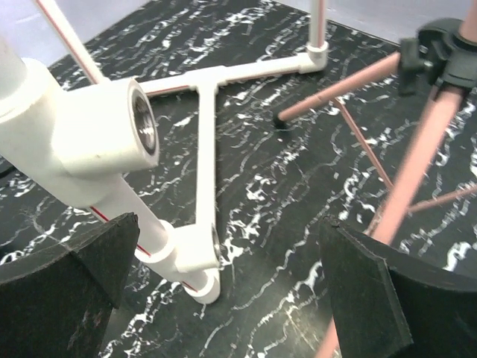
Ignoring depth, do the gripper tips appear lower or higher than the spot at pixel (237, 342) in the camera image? higher
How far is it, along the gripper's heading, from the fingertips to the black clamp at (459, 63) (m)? about 0.082m
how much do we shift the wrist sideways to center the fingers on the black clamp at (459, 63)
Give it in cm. 13.1cm right
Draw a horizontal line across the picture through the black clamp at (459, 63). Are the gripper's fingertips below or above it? below
